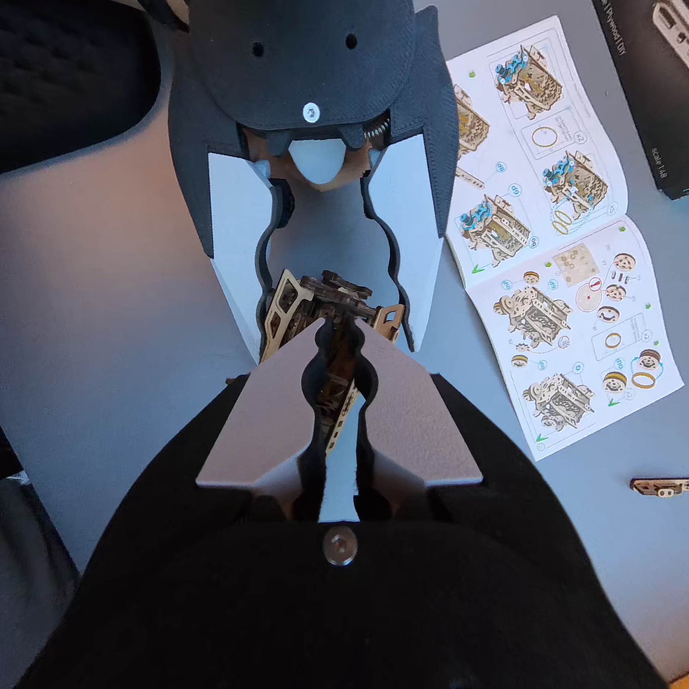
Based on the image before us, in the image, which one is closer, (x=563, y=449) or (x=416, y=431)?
(x=416, y=431)

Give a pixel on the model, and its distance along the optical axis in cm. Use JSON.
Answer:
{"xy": [290, 298], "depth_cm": 15.5}

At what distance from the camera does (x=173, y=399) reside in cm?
20.7

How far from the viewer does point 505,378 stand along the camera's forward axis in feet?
0.738

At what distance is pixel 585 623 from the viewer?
0.145 feet

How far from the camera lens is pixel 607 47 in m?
0.215

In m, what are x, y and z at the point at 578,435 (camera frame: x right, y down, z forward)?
(0.192, 0.075, 0.237)

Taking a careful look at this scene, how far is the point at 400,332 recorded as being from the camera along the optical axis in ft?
0.709

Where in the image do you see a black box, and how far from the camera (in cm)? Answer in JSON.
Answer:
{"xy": [652, 74], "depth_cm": 20.0}

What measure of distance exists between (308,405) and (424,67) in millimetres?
121

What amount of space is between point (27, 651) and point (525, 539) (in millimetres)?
287

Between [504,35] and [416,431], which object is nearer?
[416,431]

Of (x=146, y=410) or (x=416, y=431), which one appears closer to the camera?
(x=416, y=431)

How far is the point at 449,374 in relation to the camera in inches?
8.84

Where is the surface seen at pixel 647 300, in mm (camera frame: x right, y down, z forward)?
(240, -35, 229)

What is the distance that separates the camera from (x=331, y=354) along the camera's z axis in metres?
0.149

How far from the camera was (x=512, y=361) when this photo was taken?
0.731 feet

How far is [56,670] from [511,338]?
251mm

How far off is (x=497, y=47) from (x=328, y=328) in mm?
250
